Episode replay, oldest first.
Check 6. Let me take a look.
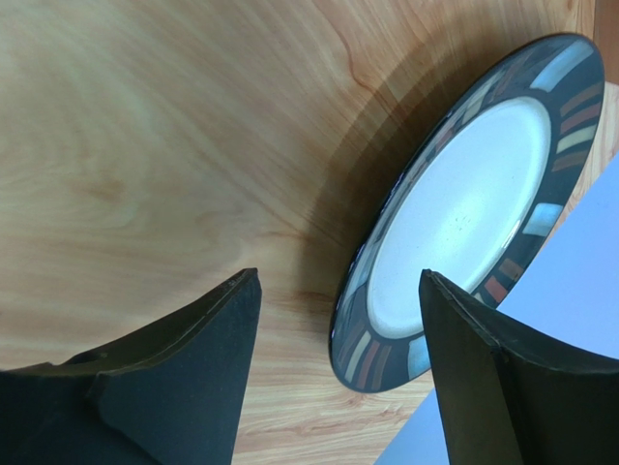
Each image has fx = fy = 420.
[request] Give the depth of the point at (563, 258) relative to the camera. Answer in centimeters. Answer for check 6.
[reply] 42.7 cm.
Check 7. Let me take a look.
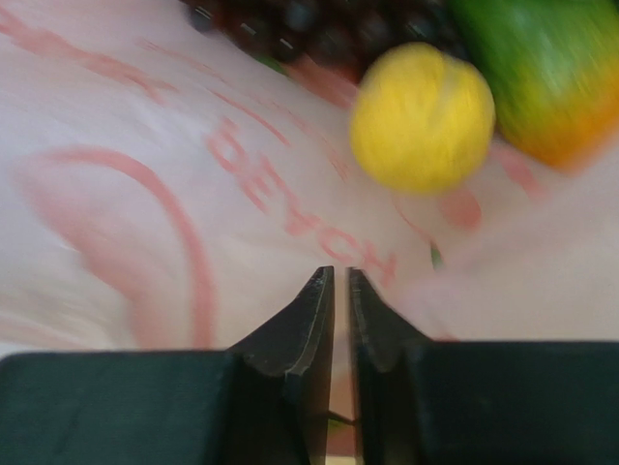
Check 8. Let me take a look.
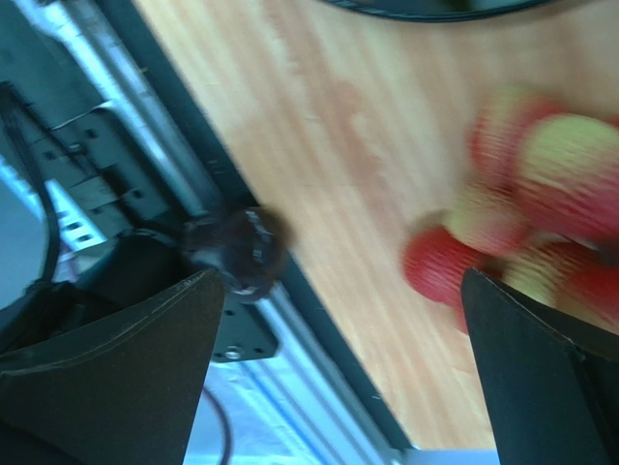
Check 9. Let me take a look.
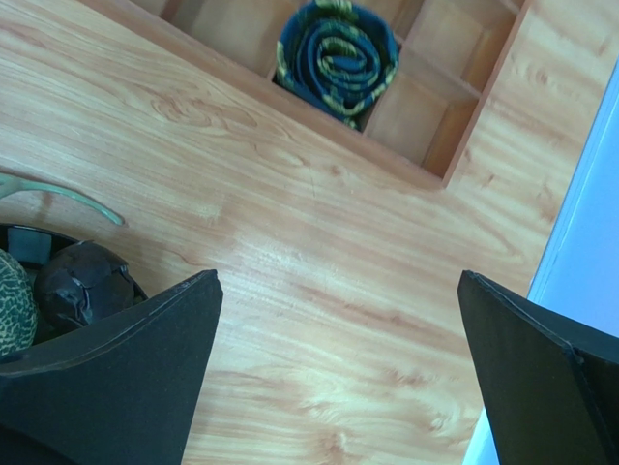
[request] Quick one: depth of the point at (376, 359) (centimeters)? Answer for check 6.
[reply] 24.4 cm.
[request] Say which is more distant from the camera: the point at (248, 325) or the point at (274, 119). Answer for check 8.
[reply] The point at (248, 325).
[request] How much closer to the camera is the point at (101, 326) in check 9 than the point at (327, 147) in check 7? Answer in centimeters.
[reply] 12.0 cm.
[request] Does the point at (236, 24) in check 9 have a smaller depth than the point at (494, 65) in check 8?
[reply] Nope.
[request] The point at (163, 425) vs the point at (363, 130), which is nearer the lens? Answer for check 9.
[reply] The point at (163, 425).
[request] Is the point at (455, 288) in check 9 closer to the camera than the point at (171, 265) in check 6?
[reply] Nope.
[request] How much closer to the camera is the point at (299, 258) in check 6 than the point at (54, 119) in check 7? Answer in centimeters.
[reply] 4.7 cm.
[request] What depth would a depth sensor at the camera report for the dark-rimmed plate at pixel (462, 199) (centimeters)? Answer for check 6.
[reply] 23.3 cm.
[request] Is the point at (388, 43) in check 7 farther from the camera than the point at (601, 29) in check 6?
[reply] Nope.
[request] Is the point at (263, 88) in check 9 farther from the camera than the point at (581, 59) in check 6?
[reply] Yep.
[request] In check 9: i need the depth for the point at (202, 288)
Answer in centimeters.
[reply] 13.3 cm.
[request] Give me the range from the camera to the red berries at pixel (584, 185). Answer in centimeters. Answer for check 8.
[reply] 11.9 cm.
